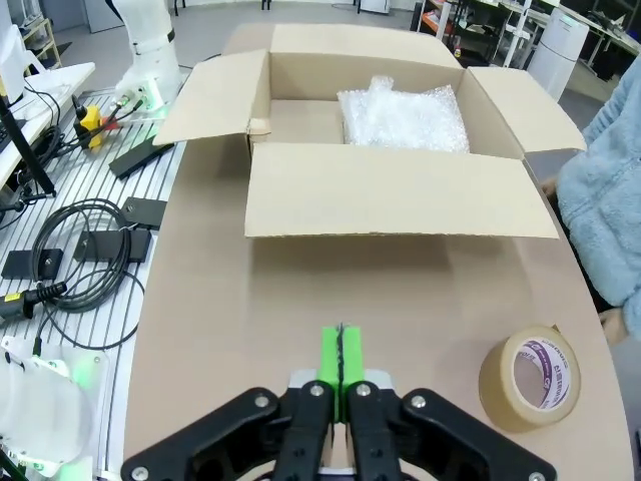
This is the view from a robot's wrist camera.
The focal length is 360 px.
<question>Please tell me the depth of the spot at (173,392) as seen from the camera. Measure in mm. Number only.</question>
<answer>317</answer>
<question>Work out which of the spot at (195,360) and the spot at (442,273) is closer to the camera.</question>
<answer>spot at (195,360)</answer>
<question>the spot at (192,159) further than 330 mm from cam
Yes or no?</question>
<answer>Yes</answer>
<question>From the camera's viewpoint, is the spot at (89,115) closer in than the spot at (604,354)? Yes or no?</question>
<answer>No</answer>
